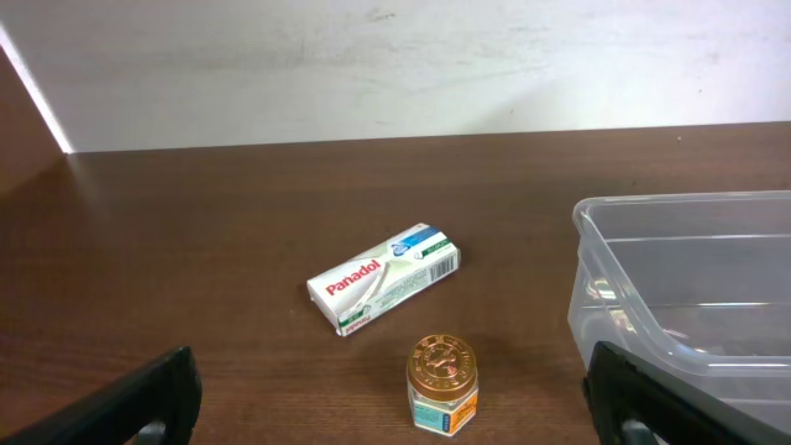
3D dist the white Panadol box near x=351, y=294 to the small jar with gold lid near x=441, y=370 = 4 inches
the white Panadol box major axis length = 5 inches
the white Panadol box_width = 2 inches
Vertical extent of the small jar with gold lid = 2 inches
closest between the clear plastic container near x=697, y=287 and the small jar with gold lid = the small jar with gold lid
